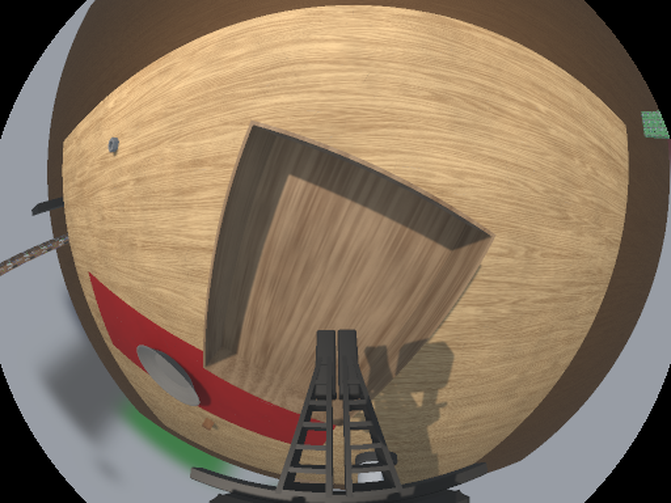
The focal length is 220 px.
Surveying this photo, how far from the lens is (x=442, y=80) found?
0.129m

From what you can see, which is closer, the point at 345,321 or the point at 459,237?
the point at 459,237

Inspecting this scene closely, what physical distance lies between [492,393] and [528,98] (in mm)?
389

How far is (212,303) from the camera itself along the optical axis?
17.6cm

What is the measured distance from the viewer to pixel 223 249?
16.0cm

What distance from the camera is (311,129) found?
157 millimetres

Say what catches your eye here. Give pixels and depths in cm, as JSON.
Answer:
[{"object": "plate", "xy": [168, 375], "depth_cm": 30.2}, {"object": "tray", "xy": [326, 267], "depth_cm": 18.9}]

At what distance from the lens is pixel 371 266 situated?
0.184m

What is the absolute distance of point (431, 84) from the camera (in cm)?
13.2

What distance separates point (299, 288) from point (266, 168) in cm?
11.1

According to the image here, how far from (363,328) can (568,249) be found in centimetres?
26.0

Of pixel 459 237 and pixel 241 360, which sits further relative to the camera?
pixel 241 360

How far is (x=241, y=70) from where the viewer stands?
0.142m

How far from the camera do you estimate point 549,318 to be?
181 millimetres

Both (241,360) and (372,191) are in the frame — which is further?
(241,360)

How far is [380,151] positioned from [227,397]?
420 mm

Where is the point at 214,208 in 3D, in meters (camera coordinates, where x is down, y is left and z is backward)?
(-0.041, 0.117, -0.187)

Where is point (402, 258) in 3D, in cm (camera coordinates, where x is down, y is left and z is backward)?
(0.6, -5.7, -17.8)
